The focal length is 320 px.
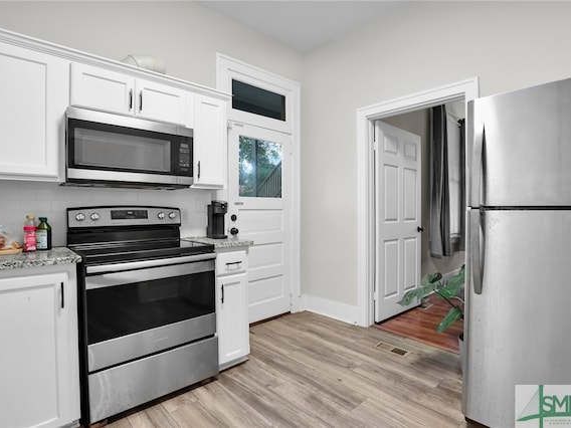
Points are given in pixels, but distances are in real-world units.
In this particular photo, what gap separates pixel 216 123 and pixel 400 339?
2423mm

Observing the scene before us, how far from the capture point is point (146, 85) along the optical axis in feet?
7.17

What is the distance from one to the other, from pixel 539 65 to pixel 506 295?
1.63 meters

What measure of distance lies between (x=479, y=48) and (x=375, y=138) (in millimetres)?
1094

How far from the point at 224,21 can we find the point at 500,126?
8.52 feet

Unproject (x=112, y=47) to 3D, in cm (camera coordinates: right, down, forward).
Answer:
(-125, -120, 237)

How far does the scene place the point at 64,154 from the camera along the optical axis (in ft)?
6.23

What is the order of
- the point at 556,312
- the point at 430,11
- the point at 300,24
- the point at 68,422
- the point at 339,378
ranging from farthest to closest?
the point at 300,24, the point at 430,11, the point at 339,378, the point at 68,422, the point at 556,312

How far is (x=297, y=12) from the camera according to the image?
2.95 metres

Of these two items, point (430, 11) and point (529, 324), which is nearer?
point (529, 324)

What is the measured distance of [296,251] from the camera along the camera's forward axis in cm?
364

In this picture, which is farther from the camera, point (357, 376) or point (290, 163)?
point (290, 163)

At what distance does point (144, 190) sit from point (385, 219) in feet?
7.38

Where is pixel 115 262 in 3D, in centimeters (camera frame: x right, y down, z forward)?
(-92, 26, 178)

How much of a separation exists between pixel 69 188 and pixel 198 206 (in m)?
0.92

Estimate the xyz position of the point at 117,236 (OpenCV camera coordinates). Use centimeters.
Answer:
(-114, 15, 223)

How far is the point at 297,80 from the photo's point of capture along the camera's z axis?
3666 millimetres

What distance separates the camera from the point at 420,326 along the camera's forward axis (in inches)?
124

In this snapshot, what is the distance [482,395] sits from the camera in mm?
1518

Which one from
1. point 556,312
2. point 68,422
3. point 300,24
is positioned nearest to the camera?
point 556,312

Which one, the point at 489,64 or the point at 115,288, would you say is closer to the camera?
the point at 115,288

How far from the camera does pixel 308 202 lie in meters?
3.68

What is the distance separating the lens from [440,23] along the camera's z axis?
2.58 metres
